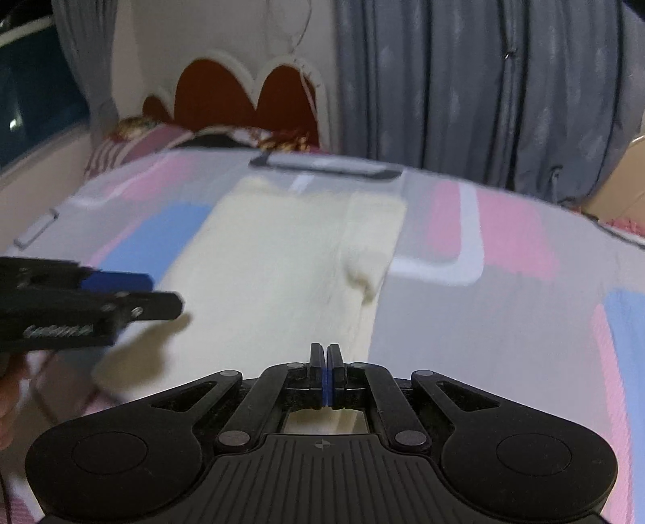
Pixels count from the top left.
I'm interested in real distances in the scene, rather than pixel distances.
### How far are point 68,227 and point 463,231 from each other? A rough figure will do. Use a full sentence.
The segment joining point 68,227 and point 463,231 has a length of 0.58 m.

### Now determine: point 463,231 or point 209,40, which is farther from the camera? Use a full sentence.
Depth comparison of point 463,231 and point 209,40: the farther is point 209,40.

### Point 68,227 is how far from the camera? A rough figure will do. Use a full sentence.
In camera coordinates, point 68,227 has a depth of 0.36 m.

